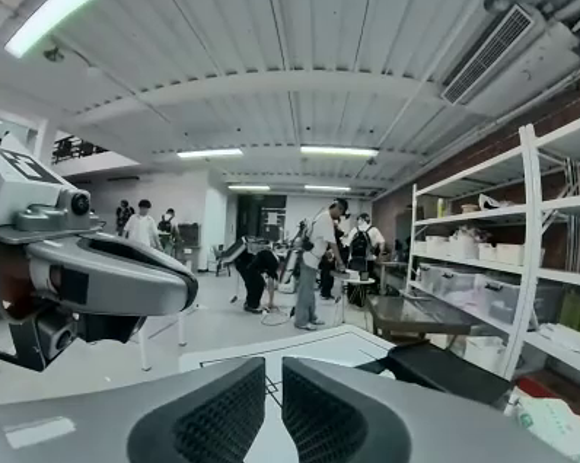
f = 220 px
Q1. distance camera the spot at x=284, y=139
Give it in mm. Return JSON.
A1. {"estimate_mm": 4046}

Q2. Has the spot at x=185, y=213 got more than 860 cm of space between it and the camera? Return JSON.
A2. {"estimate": false}

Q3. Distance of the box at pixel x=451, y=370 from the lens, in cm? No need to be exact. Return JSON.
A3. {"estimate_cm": 36}

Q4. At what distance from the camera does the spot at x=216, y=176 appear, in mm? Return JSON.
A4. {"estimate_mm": 5293}

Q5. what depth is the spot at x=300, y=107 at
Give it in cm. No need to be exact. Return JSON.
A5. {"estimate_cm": 297}

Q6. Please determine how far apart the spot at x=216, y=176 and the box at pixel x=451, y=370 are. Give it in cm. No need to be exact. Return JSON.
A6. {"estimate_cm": 565}

